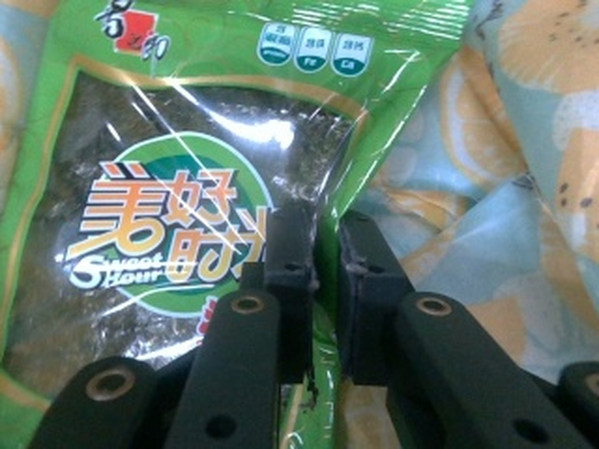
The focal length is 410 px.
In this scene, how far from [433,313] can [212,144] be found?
6.1 cm

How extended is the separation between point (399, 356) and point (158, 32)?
0.087 meters

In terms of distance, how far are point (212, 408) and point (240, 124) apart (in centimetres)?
6.8

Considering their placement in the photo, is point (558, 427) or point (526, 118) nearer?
point (558, 427)

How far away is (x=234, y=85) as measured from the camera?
9.8 centimetres

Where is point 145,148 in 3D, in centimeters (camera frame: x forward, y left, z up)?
(9.3, 3.6, 1.8)

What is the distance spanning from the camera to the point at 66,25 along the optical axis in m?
0.092

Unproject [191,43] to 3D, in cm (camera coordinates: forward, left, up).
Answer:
(9.5, 2.6, 4.3)

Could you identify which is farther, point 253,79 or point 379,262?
point 253,79

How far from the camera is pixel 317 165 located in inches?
3.89

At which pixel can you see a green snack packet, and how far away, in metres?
[161,188], 0.093 metres

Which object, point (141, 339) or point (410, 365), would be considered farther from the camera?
point (141, 339)

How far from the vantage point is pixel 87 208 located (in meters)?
0.090

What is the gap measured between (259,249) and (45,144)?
55 millimetres

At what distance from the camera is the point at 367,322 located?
0.239 feet

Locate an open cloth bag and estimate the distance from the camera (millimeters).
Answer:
(590, 188), 73 millimeters

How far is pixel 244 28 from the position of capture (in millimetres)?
96

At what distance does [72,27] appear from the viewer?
9.2cm

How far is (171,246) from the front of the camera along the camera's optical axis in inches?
3.63
